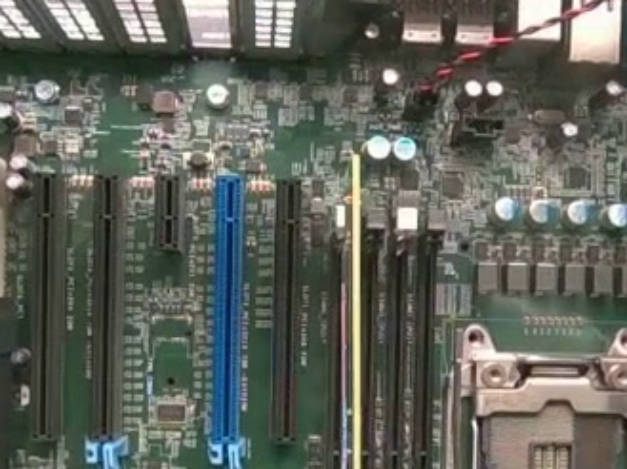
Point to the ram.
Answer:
[355, 353]

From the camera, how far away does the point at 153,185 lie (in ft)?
0.87

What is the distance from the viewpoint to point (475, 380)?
260 millimetres

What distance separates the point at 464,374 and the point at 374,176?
7.7cm

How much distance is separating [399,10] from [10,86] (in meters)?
0.14

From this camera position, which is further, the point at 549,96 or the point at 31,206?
the point at 549,96

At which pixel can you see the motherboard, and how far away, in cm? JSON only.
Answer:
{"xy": [157, 410], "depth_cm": 25.5}

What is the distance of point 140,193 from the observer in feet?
0.86

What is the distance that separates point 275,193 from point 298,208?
0.043 ft

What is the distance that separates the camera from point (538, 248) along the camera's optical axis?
0.27m

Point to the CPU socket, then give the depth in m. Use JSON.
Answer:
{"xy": [551, 462], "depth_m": 0.261}

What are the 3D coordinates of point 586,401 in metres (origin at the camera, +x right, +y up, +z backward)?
(0.097, -0.059, -0.262)

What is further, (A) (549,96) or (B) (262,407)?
(A) (549,96)

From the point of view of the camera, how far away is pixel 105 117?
26.6 centimetres

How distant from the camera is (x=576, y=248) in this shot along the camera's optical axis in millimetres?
273

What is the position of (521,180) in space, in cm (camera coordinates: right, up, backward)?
(7.5, 1.9, -27.4)

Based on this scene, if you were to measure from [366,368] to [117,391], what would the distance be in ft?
0.28

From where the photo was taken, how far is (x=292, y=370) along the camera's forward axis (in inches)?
10.09

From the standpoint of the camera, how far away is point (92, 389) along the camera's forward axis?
0.25 metres

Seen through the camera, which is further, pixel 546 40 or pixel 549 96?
pixel 549 96
